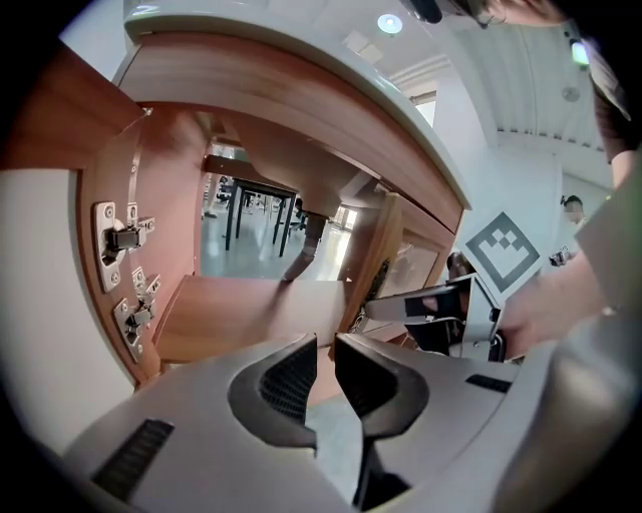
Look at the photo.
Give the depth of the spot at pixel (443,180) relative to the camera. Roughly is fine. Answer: About 0.21 m.
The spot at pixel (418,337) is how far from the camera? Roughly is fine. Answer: About 0.15 m.
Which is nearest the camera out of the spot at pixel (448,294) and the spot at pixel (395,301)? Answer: The spot at pixel (448,294).
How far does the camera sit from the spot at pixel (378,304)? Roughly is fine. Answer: About 0.17 m.
